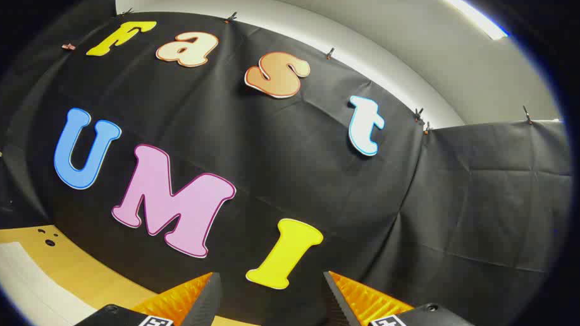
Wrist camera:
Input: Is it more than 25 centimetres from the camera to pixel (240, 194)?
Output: Yes
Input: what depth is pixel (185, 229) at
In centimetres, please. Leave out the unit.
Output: 52.9
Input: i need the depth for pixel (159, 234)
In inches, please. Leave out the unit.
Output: 19.9
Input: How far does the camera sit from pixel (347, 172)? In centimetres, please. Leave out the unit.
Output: 72.3
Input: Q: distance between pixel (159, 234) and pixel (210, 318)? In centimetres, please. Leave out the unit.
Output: 57.9
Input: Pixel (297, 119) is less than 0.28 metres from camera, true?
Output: No
